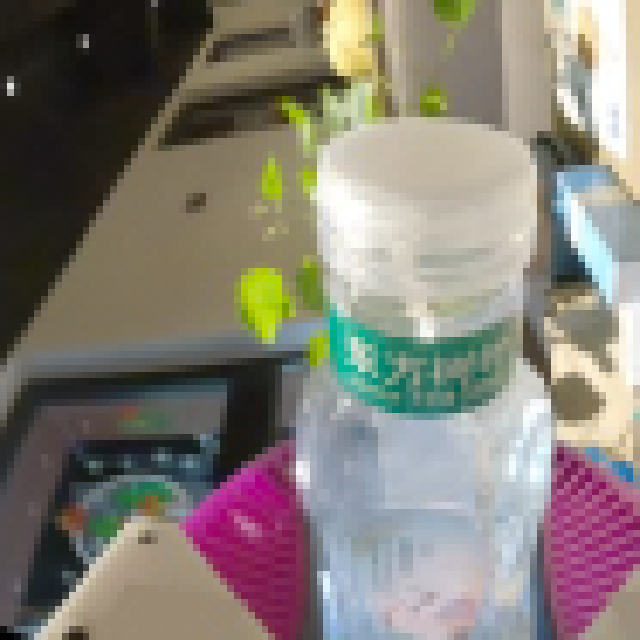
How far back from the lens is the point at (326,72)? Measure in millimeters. About 4297 mm from the camera.
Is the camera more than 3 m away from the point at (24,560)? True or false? false
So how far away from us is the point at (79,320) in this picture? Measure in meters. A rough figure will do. 2.27 m, roughly.
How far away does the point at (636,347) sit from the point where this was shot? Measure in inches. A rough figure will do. 16 in or so.
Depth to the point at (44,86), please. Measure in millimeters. Looks like 3342 mm.
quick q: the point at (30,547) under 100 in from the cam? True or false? true
